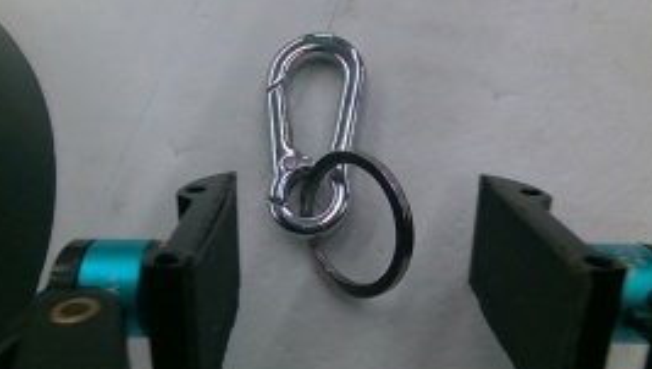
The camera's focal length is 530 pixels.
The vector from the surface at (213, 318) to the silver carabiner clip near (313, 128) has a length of 6.0 centimetres.
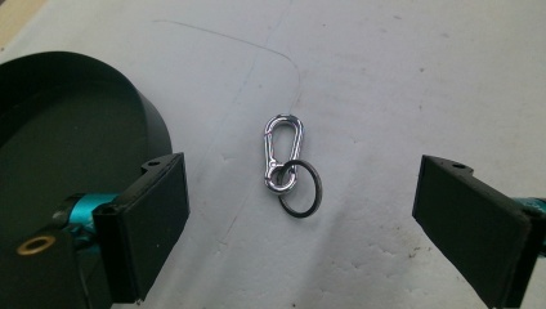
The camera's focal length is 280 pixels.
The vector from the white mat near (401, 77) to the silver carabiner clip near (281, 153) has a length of 8.9 centimetres.
